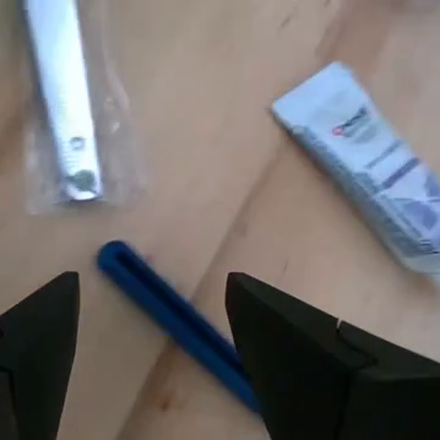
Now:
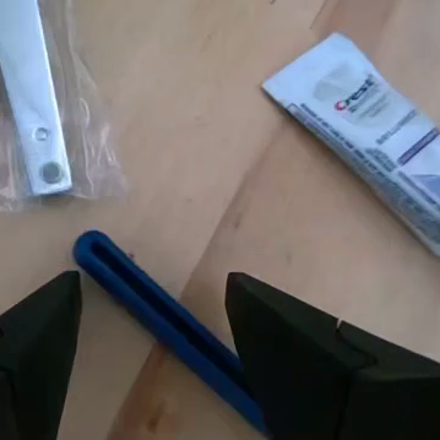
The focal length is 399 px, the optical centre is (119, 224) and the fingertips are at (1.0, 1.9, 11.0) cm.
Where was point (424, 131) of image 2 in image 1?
[405, 160]
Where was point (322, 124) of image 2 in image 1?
[321, 147]
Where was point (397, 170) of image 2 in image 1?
[381, 194]
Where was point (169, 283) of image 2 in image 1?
[181, 286]
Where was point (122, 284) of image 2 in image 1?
[141, 287]
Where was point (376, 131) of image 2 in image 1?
[366, 157]
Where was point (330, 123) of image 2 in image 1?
[328, 146]
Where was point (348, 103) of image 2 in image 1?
[343, 129]
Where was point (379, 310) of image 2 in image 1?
[357, 313]
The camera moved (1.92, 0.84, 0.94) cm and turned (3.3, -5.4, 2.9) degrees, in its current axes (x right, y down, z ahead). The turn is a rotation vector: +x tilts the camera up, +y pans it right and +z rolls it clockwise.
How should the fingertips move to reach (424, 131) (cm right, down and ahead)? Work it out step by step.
Same point in image 1: (405, 160)
Lens distortion: small
Corrected for the turn = (405, 160) rotated by (-3.3, 5.4, -2.9) degrees = (460, 163)
Disparity in x = 460 − 424 = 36 px
Pixels from centre = 460 − 119 = 341 px
Depth = (focal length × move right − pixels from centre × move ahead) / disparity = (399 × 1.92 − 341 × 0.94) / 36 = (766.08 − 320.54) / 36 = 445.54 / 36 = 12.4 cm
Right of the camera = (x − centre x) × depth / focal length = (424 − 119) × 12.4 / 399 = 9.5 cm
Down from the camera = (y − centre y) × depth / focal length = (131 − 224) × 12.4 / 399 = -2.9 cm
From the fingertips = (right, down, depth) − fingertips = (9.5, -2.9, 12.4) − (1.0, 1.9, 11.0) = (8.5, -4.8, 1.4) cm
If I closed now, would that point be between the fingertips? no
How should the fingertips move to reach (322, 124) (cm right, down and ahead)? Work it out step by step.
Same point in image 1: (321, 147)
Lens distortion: small
Corrected for the turn = (321, 147) rotated by (-3.3, 5.4, -2.9) degrees = (364, 156)
Disparity in x = 364 − 322 = 42 px
Pixels from centre = 364 − 119 = 245 px
Depth = (focal length × move right − pixels from centre × move ahead) / disparity = (399 × 1.92 − 245 × 0.94) / 42 = (766.08 − 230.3) / 42 = 535.78 / 42 = 12.8 cm
Right of the camera = (x − centre x) × depth / focal length = (322 − 119) × 12.8 / 399 = 6.5 cm
Down from the camera = (y − centre y) × depth / focal length = (124 − 224) × 12.8 / 399 = -3.2 cm
From the fingertips = (right, down, depth) − fingertips = (6.5, -3.2, 12.8) − (1.0, 1.9, 11.0) = (5.5, -5.1, 1.8) cm
If I closed now, would that point be between the fingertips? no
